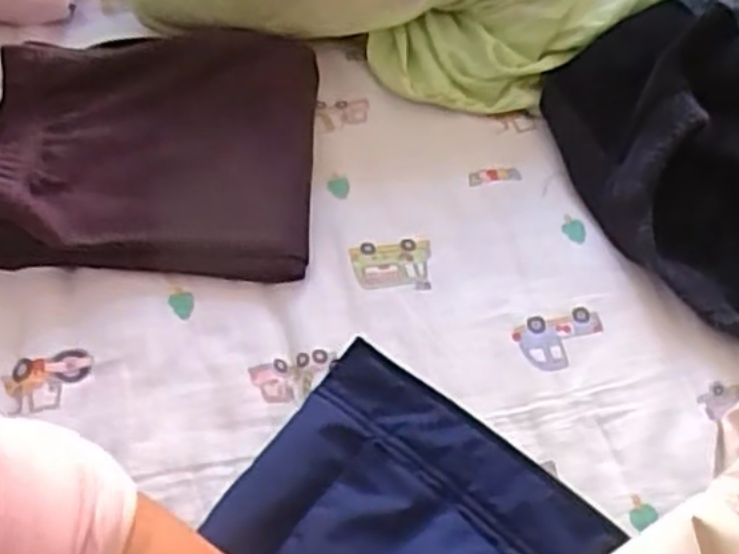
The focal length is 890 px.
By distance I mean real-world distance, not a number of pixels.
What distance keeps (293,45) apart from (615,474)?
1.455ft

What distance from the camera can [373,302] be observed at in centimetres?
62.9

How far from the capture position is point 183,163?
700 millimetres

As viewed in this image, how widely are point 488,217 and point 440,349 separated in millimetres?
130

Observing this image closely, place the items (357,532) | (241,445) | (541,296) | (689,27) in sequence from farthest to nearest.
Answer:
(689,27), (541,296), (241,445), (357,532)

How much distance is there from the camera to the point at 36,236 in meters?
0.627

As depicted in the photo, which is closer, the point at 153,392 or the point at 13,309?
the point at 153,392

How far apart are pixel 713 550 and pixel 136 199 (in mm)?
474

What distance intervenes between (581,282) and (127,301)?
1.068 ft

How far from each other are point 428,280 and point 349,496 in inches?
7.19

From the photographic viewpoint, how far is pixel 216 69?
0.738 m

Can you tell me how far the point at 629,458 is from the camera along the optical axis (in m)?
0.565

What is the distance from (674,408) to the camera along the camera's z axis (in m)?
0.584

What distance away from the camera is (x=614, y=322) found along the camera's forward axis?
62.3 centimetres

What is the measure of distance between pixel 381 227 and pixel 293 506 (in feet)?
0.766

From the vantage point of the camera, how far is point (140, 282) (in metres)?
0.643

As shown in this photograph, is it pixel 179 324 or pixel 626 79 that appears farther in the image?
pixel 626 79

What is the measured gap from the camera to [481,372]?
0.597 m

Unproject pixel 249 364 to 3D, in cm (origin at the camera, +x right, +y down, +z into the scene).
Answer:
(-8.1, 5.9, 60.3)

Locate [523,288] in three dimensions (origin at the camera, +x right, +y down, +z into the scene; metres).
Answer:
(0.112, 0.008, 0.643)

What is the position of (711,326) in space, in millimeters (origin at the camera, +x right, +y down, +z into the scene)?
(238, 35, 613)

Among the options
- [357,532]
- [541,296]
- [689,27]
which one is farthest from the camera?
[689,27]

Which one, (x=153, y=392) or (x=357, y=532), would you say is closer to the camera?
(x=357, y=532)
